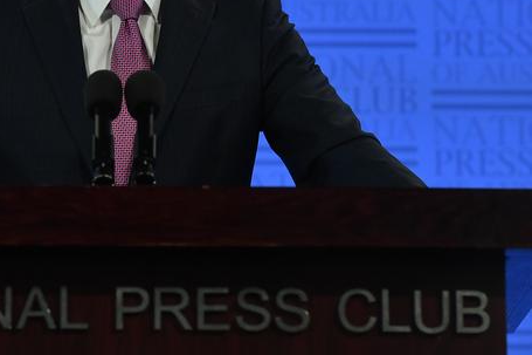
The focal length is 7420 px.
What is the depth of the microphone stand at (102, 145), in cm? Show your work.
Opposite edges: (101, 114), (101, 186)
Physical size parallel to the image plane ≈ 6.6 cm
Size in the image = 186 − 114 = 72 px
Distance = focal length × physical size / size in the image = 7420 × 6.6 / 72 = 680.2 cm
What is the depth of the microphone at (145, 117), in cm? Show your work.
Opposite edges: (145, 69), (145, 185)
Physical size parallel to the image plane ≈ 10.8 cm
Size in the image = 185 − 69 = 116 px
Distance = focal length × physical size / size in the image = 7420 × 10.8 / 116 = 690.8 cm
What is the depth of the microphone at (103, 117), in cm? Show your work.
Opposite edges: (102, 69), (111, 185)
Physical size parallel to the image plane ≈ 10.8 cm
Size in the image = √((111 − 102)² + (185 − 69)²) = 116 px
Distance = focal length × physical size / size in the image = 7420 × 10.8 / 116 = 690.8 cm
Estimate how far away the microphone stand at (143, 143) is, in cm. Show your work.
Opposite edges: (145, 112), (142, 185)
Physical size parallel to the image plane ≈ 6.8 cm
Size in the image = √((145 − 142)² + (185 − 112)²) = 73 px
Distance = focal length × physical size / size in the image = 7420 × 6.8 / 73 = 691.2 cm
